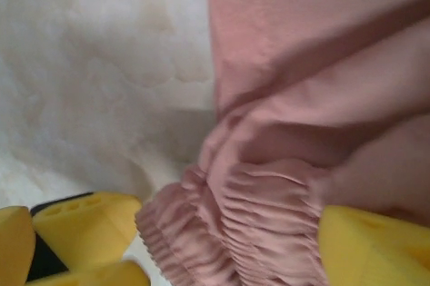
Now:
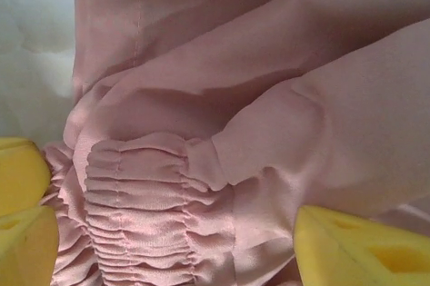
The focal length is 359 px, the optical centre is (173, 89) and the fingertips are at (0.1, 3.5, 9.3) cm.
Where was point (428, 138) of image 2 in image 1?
out of view
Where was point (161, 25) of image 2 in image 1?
[286, 57]
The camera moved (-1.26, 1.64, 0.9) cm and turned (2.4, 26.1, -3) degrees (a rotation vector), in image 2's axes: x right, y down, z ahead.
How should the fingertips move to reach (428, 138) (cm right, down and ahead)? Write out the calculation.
Match in image 1: out of view, so can't triangulate
Depth ≈ 7.4 cm
Right of the camera = (x - centre x) × depth / focal length = (428 - 173) × 7.4 / 359 = 5.3 cm
Down from the camera = (y - centre y) × depth / focal length = (138 - 89) × 7.4 / 359 = 1.0 cm
Offset = (right, down, depth) - fingertips = (5.3, 1.0, 7.4) - (0.1, 3.5, 9.3) = (5.2, -2.5, -1.9) cm
Between the fingers? no
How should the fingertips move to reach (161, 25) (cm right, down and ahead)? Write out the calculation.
Match in image 1: (286, 57)
Lens distortion: small
Corrected for the turn = (286, 57) rotated by (-2.4, -26.1, 3) degrees = (120, 75)
Parallax in y = 75 - 25 = 50 px
Pixels from centre = 75 - 89 = -14 px
Depth = (focal length × move down - pixels from centre × move ahead) / parallax = (359 × 1.64 - (-14) × 0.9) / 50 = (588.76 - (-12.6)) / 50 = 601.36 / 50 = 12.0 cm
Right of the camera = (x - centre x) × depth / focal length = (161 - 173) × 12.0 / 359 = -0.4 cm
Down from the camera = (y - centre y) × depth / focal length = (25 - 89) × 12.0 / 359 = -2.1 cm
Offset = (right, down, depth) - fingertips = (-0.4, -2.1, 12.0) - (0.1, 3.5, 9.3) = (-0.5, -5.6, 2.7) cm
Between the fingers? no
